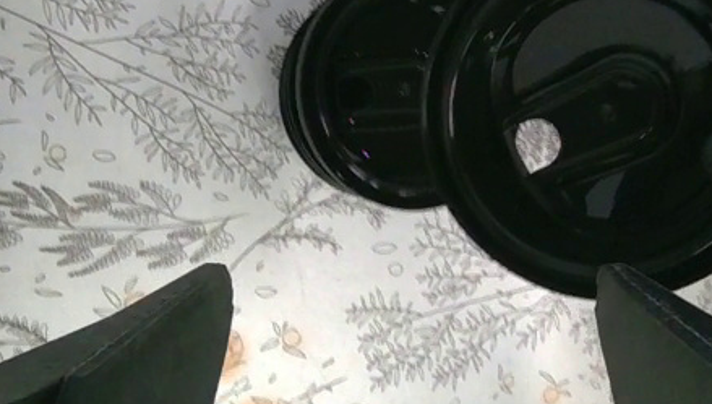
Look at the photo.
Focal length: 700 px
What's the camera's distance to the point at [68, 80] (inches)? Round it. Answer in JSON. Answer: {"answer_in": 11}
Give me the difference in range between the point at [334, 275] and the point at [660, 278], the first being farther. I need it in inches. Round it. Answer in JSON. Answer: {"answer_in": 6}
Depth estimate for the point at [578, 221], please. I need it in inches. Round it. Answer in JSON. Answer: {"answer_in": 7}
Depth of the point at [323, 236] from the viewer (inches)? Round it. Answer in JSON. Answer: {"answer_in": 12}
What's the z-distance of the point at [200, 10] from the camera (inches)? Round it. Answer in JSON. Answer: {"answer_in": 11}
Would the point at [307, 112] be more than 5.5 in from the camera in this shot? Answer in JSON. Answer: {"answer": true}
